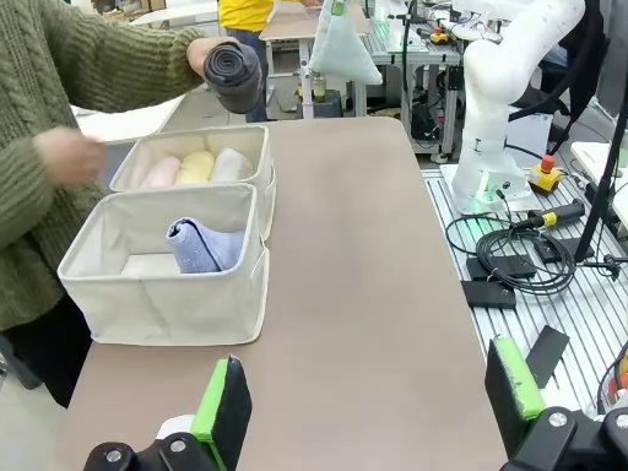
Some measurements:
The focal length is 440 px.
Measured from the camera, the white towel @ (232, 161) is 0.910 metres away.
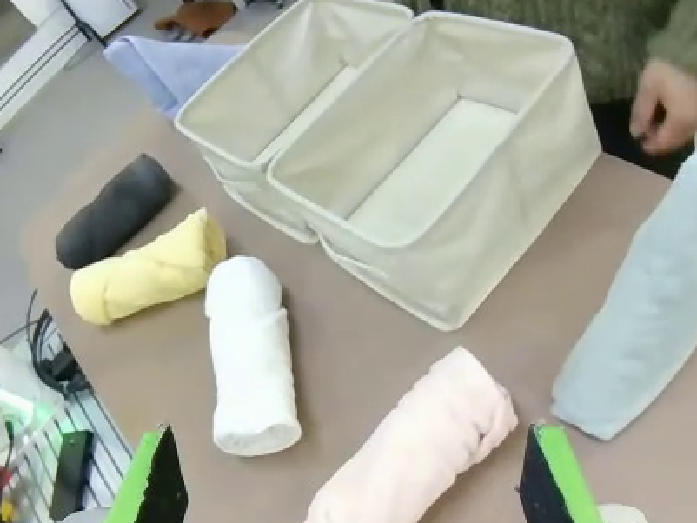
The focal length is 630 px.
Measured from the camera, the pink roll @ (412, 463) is 0.473 metres away.
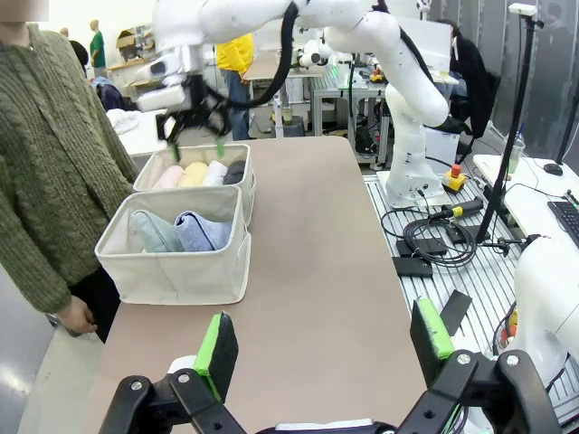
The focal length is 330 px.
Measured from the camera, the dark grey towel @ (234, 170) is 0.891 metres away.
